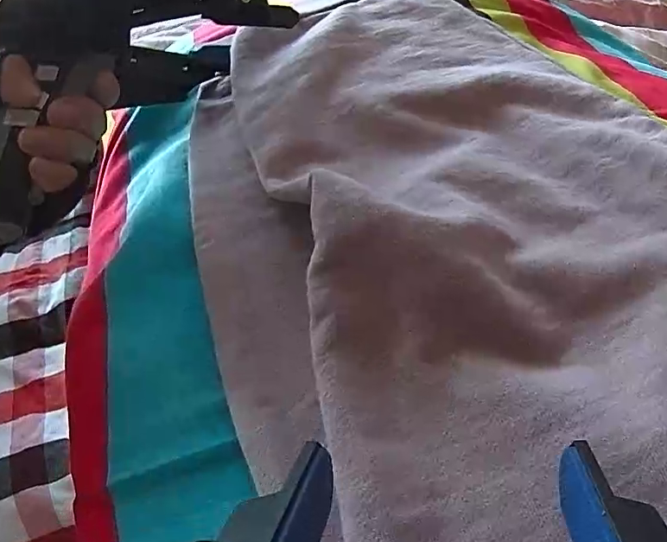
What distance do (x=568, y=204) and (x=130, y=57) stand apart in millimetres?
270

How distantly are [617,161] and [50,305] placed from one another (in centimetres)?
54.8

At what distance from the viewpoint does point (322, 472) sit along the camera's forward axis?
0.356ft

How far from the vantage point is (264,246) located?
8.88 inches

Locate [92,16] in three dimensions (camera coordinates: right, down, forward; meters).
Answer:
(-0.130, -0.131, 0.235)

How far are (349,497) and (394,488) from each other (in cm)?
1.2

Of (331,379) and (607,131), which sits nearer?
(331,379)

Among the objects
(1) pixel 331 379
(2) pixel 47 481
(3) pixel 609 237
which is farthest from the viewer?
(2) pixel 47 481

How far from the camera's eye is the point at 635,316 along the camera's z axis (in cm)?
15.8

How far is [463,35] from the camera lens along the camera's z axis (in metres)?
0.306

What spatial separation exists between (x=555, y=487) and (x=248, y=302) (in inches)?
5.12

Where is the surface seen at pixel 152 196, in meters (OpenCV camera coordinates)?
(-0.102, -0.042, 0.285)

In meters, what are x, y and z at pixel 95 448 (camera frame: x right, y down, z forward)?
(-0.095, 0.064, 0.184)

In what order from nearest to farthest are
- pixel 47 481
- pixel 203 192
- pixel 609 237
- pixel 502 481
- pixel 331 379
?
pixel 502 481 → pixel 331 379 → pixel 609 237 → pixel 203 192 → pixel 47 481

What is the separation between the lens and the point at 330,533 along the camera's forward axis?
0.450 feet

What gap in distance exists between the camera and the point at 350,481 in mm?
138

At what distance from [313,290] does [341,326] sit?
0.017m

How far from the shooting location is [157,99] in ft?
1.113

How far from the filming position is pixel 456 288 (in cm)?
17.3

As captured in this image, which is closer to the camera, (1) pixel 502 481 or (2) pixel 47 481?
(1) pixel 502 481

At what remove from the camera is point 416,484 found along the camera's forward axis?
134 mm

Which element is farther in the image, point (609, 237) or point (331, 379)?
point (609, 237)

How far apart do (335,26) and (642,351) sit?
0.270 metres
